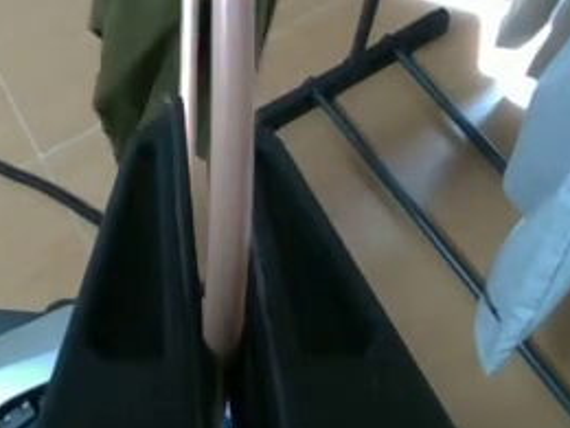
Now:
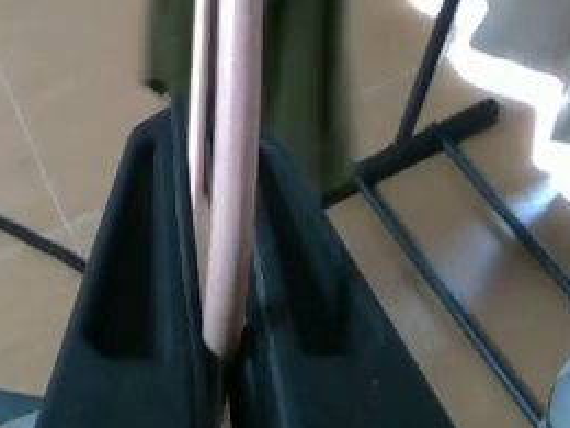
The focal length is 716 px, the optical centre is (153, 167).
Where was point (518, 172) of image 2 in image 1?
[467, 78]
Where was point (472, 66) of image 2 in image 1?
out of view
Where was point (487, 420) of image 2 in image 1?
[441, 307]
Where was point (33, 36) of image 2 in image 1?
out of view
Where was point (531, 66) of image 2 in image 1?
out of view
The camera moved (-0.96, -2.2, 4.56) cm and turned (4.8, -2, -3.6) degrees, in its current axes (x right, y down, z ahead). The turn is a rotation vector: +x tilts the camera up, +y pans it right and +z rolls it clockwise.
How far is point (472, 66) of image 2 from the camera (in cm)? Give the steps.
Match in image 1: out of view, so can't triangulate
Depth by eye ≈ 115.3 cm
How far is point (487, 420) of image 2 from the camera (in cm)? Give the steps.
Match in image 1: (441, 307)
Lens distortion: small
Corrected for the turn = (441, 307) rotated by (-4.8, 2, 3.6) degrees = (465, 392)
Disparity in y = 392 − 420 = -28 px
Pixels from centre = 392 − 167 = 225 px
Depth = (focal length × move down − pixels from centre × move ahead) / disparity = (716 × (-2.2) − 225 × 4.56) / (-28) = (-1575.2 − 1026) / (-28) = -2601.2 / (-28) = 92.9 cm
